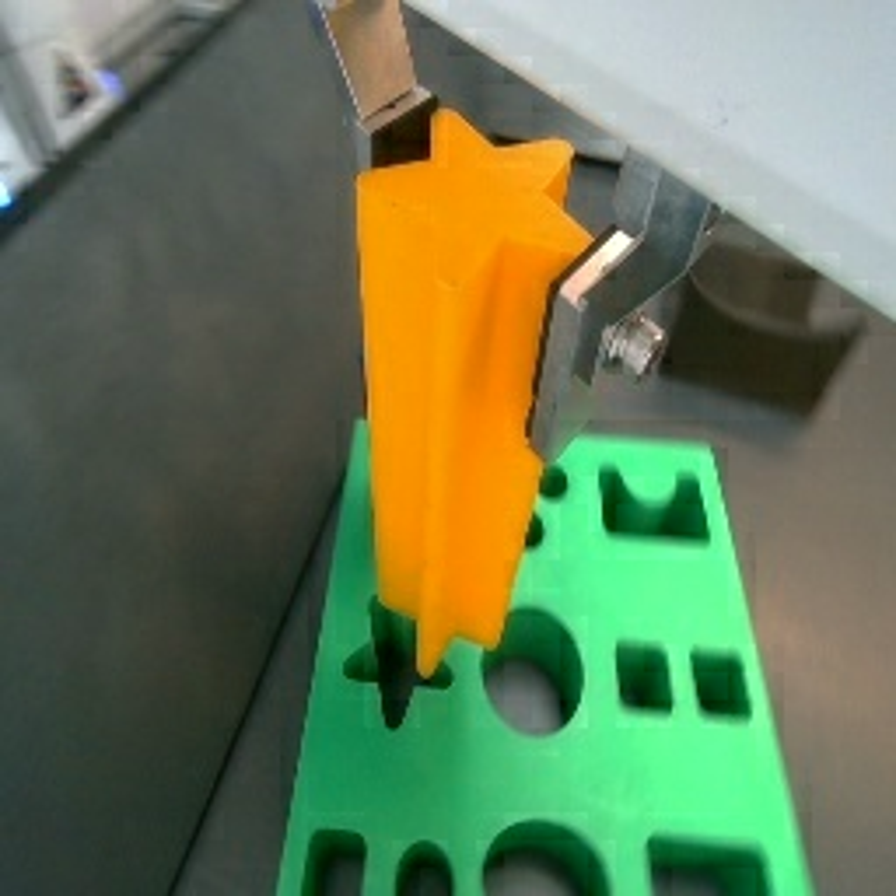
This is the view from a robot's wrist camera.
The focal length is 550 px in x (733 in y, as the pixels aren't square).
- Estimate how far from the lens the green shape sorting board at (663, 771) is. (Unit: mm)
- roughly 257mm
